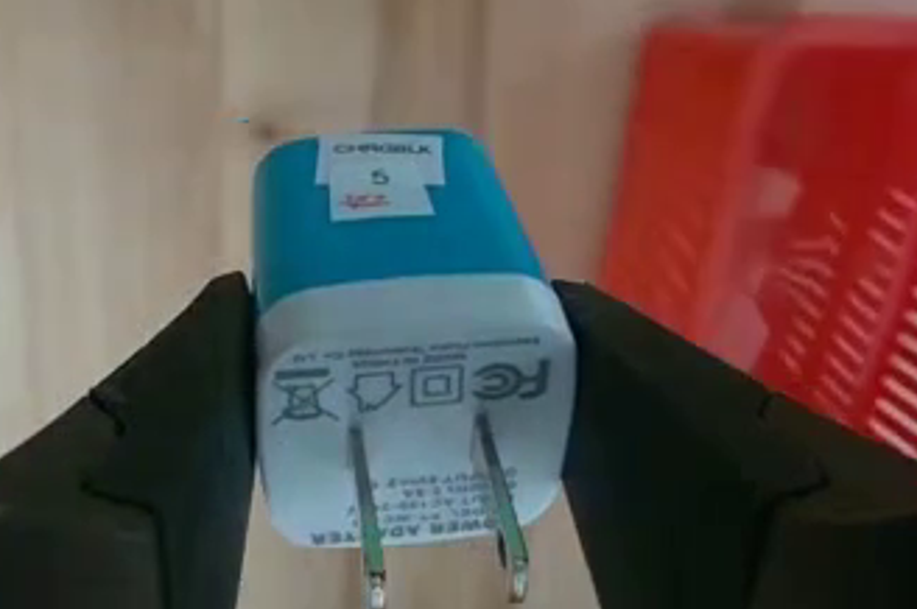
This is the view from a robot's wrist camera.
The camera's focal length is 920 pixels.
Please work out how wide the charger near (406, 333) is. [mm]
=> Approximately 32 mm.
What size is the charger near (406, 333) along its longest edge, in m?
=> It comes to about 0.05 m.
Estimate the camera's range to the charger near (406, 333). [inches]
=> The charger near (406, 333) sits about 3 in away.
